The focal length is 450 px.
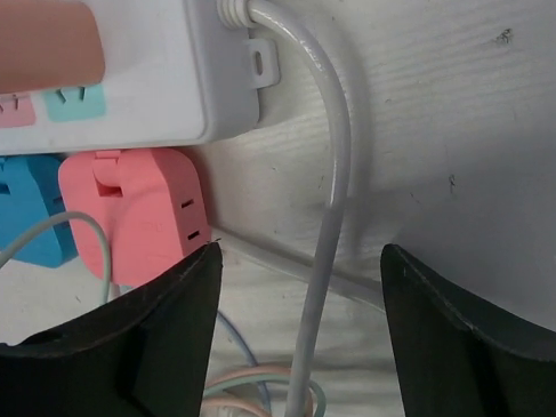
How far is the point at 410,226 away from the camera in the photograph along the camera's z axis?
0.146m

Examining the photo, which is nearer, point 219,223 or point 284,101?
point 284,101

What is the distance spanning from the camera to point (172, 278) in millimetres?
113

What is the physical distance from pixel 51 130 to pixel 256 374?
0.133 meters

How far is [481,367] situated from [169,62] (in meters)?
0.116

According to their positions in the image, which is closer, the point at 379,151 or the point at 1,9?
the point at 1,9

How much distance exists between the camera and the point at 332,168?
147mm

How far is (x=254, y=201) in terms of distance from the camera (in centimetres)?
17.6

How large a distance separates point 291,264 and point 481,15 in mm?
106

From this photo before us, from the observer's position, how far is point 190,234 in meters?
0.172

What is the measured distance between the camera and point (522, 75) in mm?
116

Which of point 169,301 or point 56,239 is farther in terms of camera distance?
point 56,239

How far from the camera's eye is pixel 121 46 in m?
0.143

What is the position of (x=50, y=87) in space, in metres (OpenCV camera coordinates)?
(-0.068, -0.036, 0.137)

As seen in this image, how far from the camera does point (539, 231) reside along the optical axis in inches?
4.94

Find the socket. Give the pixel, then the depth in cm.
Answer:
(199, 46), 13.0 cm

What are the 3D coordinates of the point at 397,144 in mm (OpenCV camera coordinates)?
(38, -20, 140)

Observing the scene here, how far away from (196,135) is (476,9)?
87 millimetres
